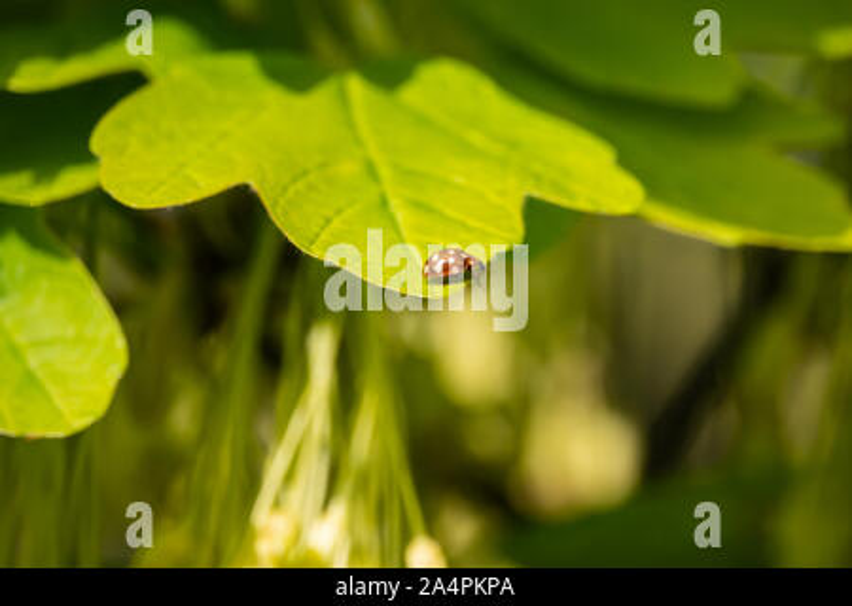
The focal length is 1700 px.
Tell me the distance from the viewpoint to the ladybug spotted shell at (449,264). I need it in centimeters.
Roughly 16.3 centimeters
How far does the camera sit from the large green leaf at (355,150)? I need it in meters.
Roughly 0.176 meters
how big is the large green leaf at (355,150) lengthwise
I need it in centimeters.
Roughly 5.8 centimeters
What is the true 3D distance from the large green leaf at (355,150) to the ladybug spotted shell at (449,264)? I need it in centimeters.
Roughly 2.0 centimeters
